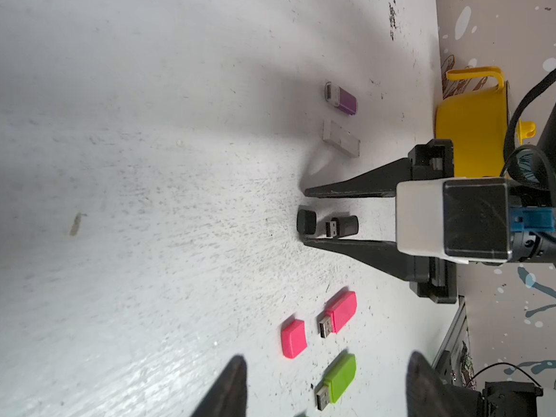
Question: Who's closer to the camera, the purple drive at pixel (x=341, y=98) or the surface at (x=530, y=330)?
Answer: Between the surface at (x=530, y=330) and the purple drive at pixel (x=341, y=98), the nearer to the camera turns out to be the purple drive at pixel (x=341, y=98).

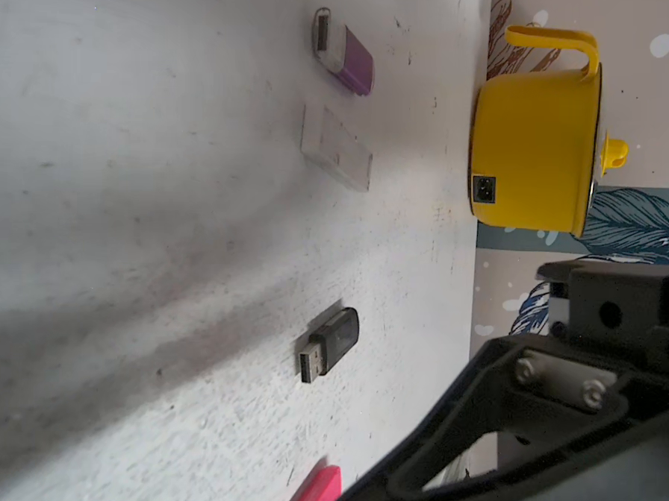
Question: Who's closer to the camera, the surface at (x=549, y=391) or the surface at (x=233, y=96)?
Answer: Between the surface at (x=233, y=96) and the surface at (x=549, y=391), the nearer to the camera turns out to be the surface at (x=549, y=391).

